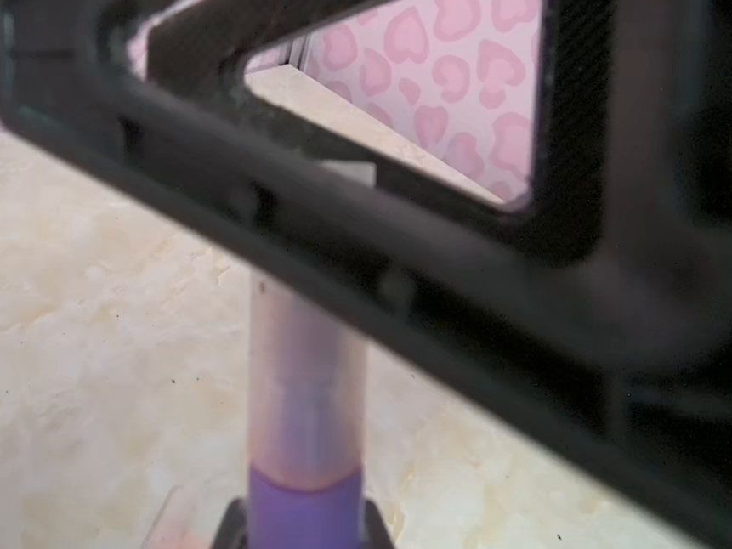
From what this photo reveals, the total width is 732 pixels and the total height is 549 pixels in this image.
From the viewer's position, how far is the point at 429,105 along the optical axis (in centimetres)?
80.4

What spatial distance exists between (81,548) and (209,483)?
0.078 m

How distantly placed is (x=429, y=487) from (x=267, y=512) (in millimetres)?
362

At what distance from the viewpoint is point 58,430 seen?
0.352 m

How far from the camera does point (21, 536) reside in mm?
308

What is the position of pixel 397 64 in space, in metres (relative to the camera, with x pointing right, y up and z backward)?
(0.041, 0.285, -0.806)

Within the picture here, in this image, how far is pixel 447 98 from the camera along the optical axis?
0.783 metres

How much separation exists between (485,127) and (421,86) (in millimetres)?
106

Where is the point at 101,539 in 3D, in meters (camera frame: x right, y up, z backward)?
(-0.149, -0.137, -0.322)

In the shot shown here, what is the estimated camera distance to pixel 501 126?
75.7 cm

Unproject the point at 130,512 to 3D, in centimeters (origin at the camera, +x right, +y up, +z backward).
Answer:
(-13.9, -12.8, -33.6)

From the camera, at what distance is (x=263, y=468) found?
0.235ft

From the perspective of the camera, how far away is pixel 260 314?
2.78 inches

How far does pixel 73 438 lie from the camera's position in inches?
13.86

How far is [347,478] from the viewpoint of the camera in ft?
0.237
